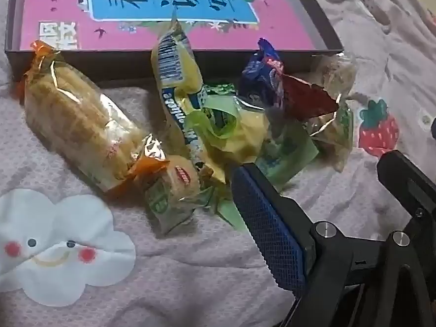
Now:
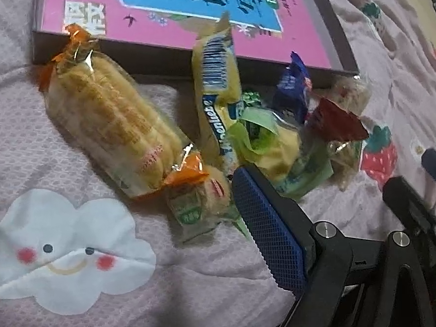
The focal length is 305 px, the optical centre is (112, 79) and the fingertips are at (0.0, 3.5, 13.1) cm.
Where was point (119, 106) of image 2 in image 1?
[79, 106]
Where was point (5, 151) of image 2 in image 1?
out of view
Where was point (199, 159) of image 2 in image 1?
[158, 148]
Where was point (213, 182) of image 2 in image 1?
[177, 170]
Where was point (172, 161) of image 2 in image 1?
[133, 152]
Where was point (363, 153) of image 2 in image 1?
[360, 131]
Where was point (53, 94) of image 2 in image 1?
[27, 104]
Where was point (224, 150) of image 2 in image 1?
[189, 139]
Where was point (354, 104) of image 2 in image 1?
[337, 81]
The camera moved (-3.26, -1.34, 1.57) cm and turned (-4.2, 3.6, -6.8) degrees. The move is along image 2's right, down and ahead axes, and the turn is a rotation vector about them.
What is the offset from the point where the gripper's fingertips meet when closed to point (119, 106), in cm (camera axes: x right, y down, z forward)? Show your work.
Same point in image 1: (79, 106)
Lens distortion: small
With the camera's turn undone = (79, 106) rotated by (4.2, -3.6, 6.8) degrees = (58, 79)
Disparity in x = 58 - 119 = -61 px
Pixels from centre = 58 - 112 = -54 px
Depth = (focal length * move right - pixels from centre * move ahead) / disparity = (305 * (-3.26) - (-54) * 1.57) / (-61) = (-994.3 - (-84.78)) / (-61) = -909.52 / (-61) = 14.9 cm
Right of the camera = (x - centre x) * depth / focal length = (119 - 112) * 14.9 / 305 = 0.3 cm
Down from the camera = (y - centre y) * depth / focal length = (106 - 79) * 14.9 / 305 = 1.3 cm
Offset = (right, down, depth) - fingertips = (0.3, 1.3, 14.9) - (0.0, 3.5, 13.1) = (0.3, -2.2, 1.8) cm
Between the fingers? no
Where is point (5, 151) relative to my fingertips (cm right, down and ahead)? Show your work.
Same point in image 1: out of view, so can't triangulate
Depth ~ 15.9 cm
Right of the camera ~ -5.9 cm
Down from the camera ~ 4.0 cm
Offset = (right, down, depth) - fingertips = (-5.9, 4.0, 15.9) - (0.0, 3.5, 13.1) = (-5.9, 0.5, 2.8) cm
Between the fingers? no
